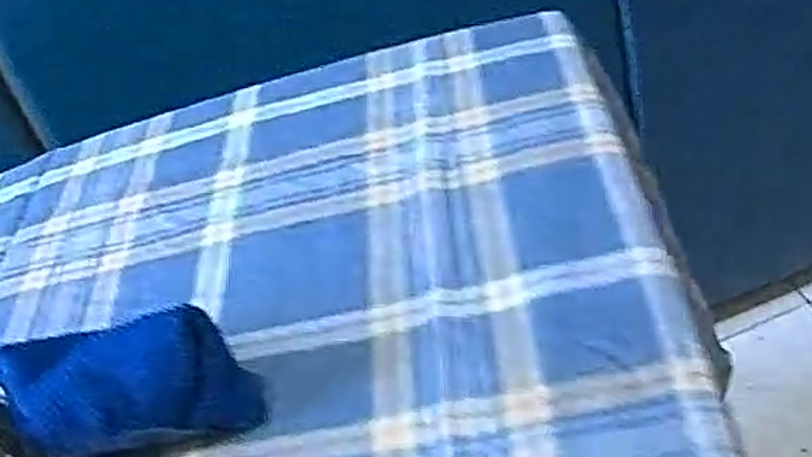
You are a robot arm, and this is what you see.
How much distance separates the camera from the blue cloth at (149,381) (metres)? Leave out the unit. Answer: 0.248
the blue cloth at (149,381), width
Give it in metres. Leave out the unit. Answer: 0.037
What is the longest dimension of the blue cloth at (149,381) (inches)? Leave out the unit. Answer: 2.8
